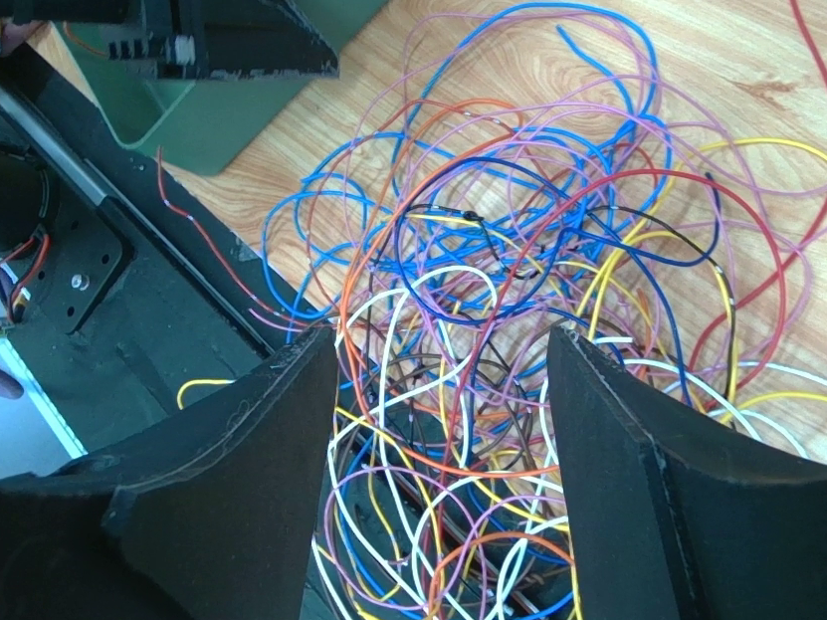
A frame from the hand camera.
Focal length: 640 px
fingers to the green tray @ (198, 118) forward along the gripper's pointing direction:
0.202 m
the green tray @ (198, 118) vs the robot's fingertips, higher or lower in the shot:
higher
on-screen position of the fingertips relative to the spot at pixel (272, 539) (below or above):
above
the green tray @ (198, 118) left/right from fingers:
0.131 m to the left
